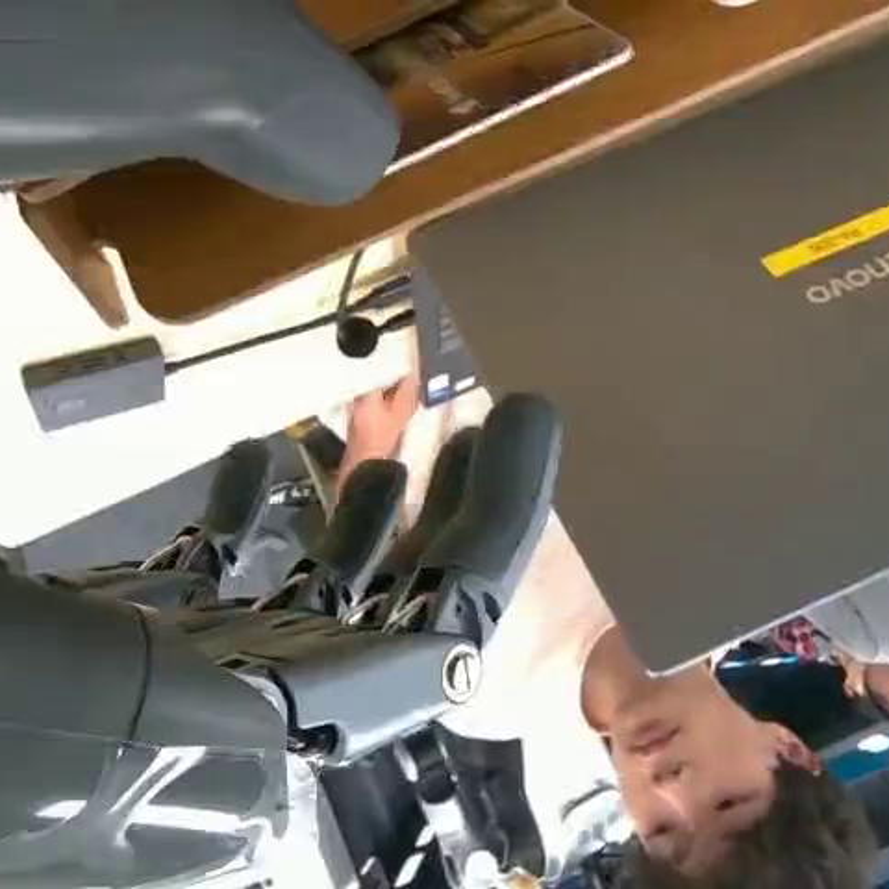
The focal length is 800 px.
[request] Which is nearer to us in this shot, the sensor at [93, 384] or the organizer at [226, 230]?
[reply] The organizer.
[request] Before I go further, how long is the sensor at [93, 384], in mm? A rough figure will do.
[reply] 70 millimetres.
